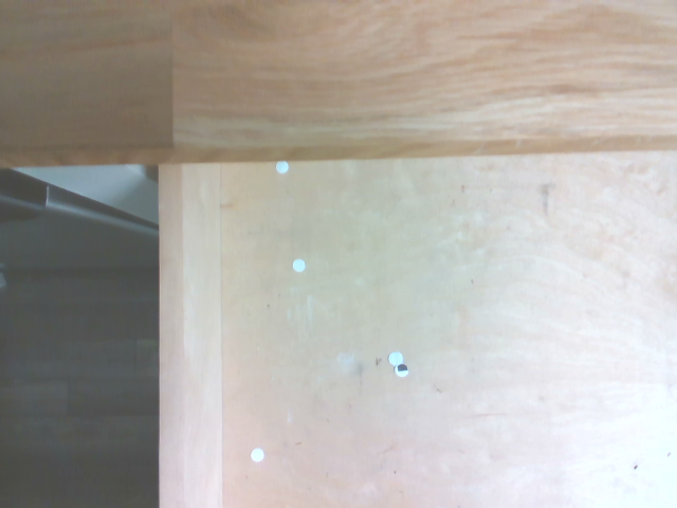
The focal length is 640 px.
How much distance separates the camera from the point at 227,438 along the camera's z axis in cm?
40.8

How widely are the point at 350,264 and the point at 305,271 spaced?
0.097 ft

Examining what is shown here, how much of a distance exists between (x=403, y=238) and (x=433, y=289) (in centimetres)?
3.7

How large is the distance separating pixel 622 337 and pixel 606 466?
82mm

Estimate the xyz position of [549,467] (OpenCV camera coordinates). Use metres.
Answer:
(0.132, 0.138, 0.407)

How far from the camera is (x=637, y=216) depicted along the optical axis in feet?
1.342

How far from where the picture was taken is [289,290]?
16.09 inches

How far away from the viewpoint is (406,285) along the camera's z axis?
0.408 metres

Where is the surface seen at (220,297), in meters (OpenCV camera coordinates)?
(-0.076, 0.032, 0.410)

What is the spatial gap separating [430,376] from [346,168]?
142 millimetres

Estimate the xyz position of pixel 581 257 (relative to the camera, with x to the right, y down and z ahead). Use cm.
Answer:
(15.3, 0.6, 40.9)

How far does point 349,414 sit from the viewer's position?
0.408 m

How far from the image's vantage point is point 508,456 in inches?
16.03

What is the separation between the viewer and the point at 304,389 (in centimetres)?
40.8

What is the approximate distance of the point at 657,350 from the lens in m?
0.407

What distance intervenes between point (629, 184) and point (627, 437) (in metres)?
0.161

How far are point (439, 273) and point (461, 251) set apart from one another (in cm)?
2.0

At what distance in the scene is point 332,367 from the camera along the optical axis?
40.7cm
